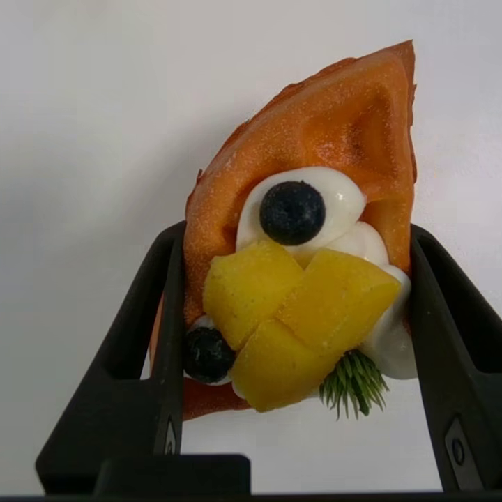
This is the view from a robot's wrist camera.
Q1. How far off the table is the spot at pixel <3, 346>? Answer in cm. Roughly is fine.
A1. 0

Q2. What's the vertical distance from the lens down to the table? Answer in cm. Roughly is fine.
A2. 18

